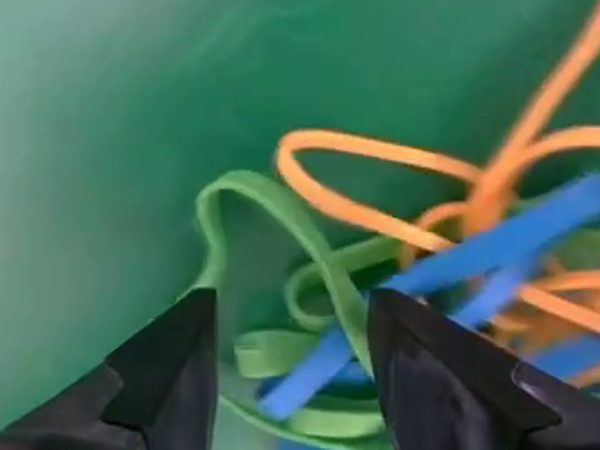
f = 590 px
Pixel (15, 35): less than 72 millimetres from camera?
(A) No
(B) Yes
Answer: A
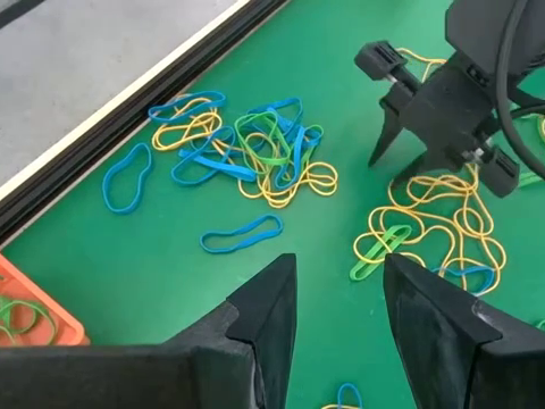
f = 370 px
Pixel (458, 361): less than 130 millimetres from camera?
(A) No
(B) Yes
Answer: B
